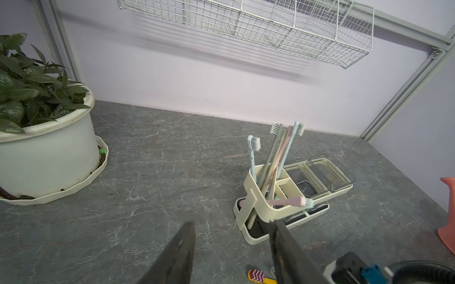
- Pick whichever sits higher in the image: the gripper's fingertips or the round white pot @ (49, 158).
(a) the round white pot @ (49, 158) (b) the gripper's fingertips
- a
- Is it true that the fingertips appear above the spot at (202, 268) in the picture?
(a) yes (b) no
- a
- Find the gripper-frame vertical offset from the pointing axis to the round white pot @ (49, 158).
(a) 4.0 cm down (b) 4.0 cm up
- a
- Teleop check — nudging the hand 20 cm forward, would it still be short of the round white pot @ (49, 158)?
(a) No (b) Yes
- a
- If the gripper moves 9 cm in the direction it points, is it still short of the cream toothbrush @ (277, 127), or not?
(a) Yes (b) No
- a
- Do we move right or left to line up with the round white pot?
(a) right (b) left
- b
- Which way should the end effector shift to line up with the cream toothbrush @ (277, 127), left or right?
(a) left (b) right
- b
